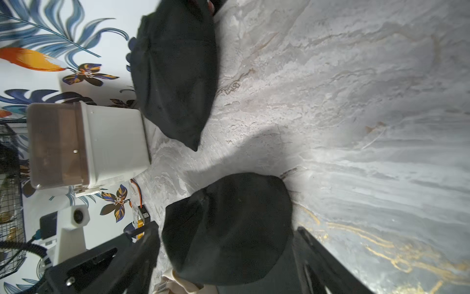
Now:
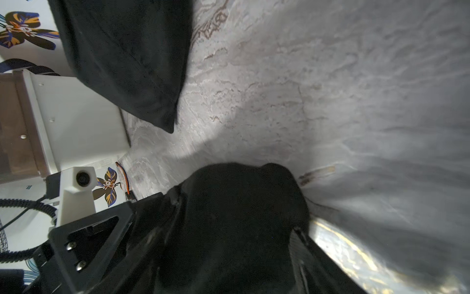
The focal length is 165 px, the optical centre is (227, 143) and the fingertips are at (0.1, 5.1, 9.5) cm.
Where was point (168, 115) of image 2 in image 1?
[196, 138]
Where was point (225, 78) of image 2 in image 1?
[237, 117]
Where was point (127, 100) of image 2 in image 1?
[173, 128]
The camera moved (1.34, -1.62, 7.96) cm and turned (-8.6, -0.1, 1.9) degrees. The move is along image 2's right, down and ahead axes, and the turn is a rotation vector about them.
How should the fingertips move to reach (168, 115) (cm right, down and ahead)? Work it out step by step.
In image 1: (196, 138)
Lens distortion: small
Corrected for the turn = (196, 138) rotated by (8.6, 0.1, -1.9) degrees = (195, 114)
Shift in x = 195 - 168 = 27 px
Pixels from centre = 195 - 227 = -32 px
Depth = (focal length · move right - pixels from centre · move ahead) / shift = (165 · 1.34 - (-32) · 7.96) / 27 = (221.1 - (-254.72)) / 27 = 475.82 / 27 = 17.6 cm
Right of the camera ≈ -6.4 cm
Down from the camera ≈ -2.8 cm
From the fingertips = (right, down, depth) - fingertips = (-6.4, -2.8, 17.6) - (0.1, 5.1, 9.5) = (-6.5, -7.9, 8.1) cm
Between the fingers? no
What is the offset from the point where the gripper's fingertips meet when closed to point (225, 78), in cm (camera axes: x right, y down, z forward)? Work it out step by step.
In image 1: (237, 117)
Lens distortion: small
Corrected for the turn = (237, 117) rotated by (8.6, 0.1, -1.9) degrees = (236, 90)
Shift in y = 90 - 78 = 12 px
Pixels from centre = 90 - 143 = -53 px
Depth = (focal length · move down - pixels from centre · move ahead) / shift = (165 · (-1.62) - (-53) · 7.96) / 12 = (-267.3 - (-421.88)) / 12 = 154.58 / 12 = 12.9 cm
Right of the camera ≈ -0.2 cm
Down from the camera ≈ -4.8 cm
From the fingertips = (right, down, depth) - fingertips = (-0.2, -4.8, 12.9) - (0.1, 5.1, 9.5) = (-0.3, -9.9, 3.4) cm
Between the fingers? no
